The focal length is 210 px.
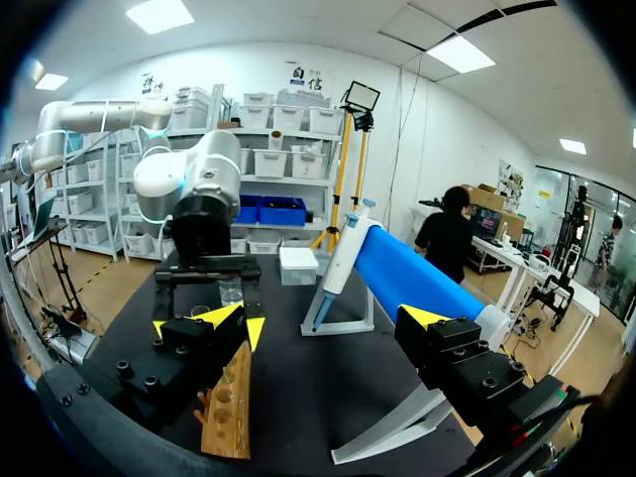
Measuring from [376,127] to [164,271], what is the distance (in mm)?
2596

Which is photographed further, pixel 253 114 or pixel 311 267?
pixel 253 114

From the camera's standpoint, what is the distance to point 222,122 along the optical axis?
59.40 inches

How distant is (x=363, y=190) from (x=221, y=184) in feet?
7.789

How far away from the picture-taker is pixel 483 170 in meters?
2.670

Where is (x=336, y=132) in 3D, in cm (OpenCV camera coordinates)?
(16.3, -94.1, 172.7)

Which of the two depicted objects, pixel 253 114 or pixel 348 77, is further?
pixel 348 77

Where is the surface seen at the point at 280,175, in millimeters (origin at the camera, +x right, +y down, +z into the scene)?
(-321, -527, 1729)

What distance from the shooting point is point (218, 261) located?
22.8cm

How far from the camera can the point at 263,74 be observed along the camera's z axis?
5.920 feet

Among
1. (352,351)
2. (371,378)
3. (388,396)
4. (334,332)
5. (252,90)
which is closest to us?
(388,396)

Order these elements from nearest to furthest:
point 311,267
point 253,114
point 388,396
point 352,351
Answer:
point 388,396, point 352,351, point 311,267, point 253,114

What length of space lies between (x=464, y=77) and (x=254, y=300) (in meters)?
3.108

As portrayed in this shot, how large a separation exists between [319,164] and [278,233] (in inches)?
33.60

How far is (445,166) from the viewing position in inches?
100.21

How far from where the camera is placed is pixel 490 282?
216.4 centimetres

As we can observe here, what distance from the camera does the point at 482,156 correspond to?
2581 mm

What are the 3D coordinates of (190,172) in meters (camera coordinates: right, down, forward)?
(-0.202, -0.102, 0.281)

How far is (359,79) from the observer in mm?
1980

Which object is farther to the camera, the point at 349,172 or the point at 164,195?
the point at 349,172

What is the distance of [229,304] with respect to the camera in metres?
0.462

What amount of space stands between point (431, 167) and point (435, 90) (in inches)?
46.98

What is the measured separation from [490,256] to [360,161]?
2.459 meters
